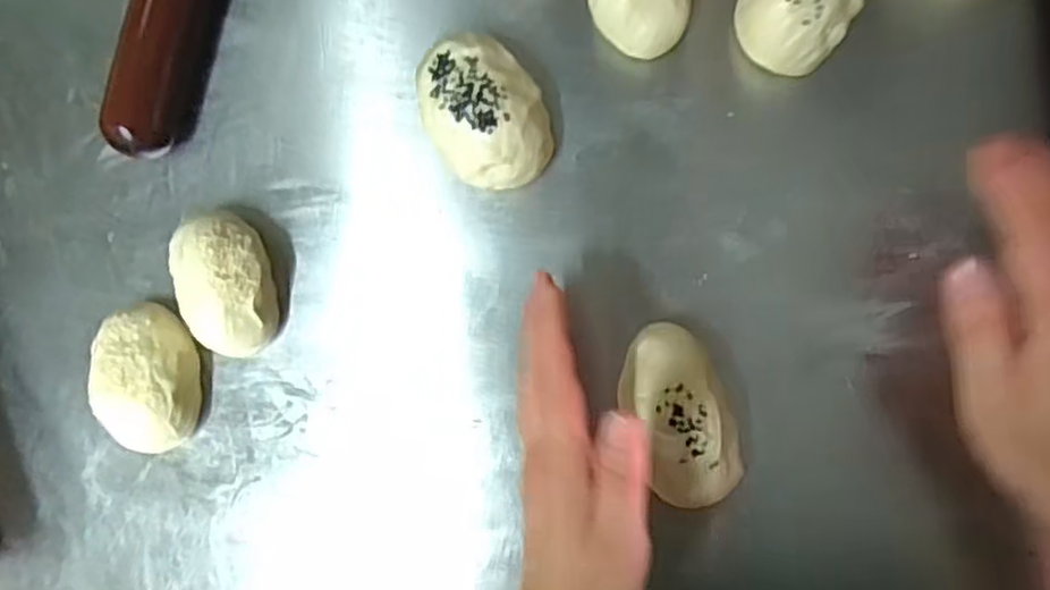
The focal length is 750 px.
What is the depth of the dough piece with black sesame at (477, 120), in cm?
40.9
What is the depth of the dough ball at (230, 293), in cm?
42.8
